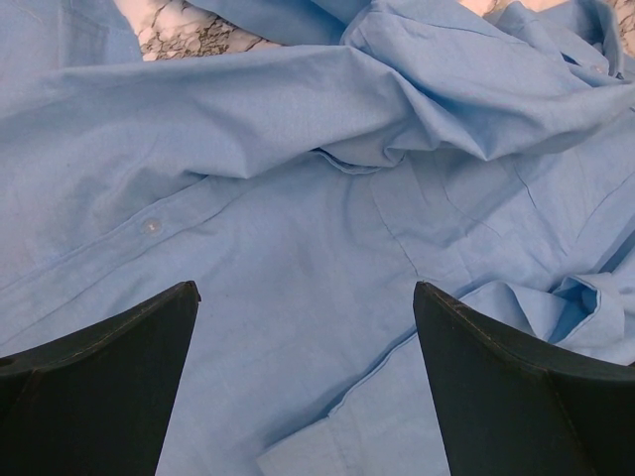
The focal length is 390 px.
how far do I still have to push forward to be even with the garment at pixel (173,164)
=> Approximately 120 millimeters.
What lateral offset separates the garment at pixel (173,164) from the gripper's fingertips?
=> Just about 89 millimeters left.
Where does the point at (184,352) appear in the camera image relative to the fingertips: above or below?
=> In the camera image, the point at (184,352) is below the fingertips.
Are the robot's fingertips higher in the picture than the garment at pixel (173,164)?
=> No.
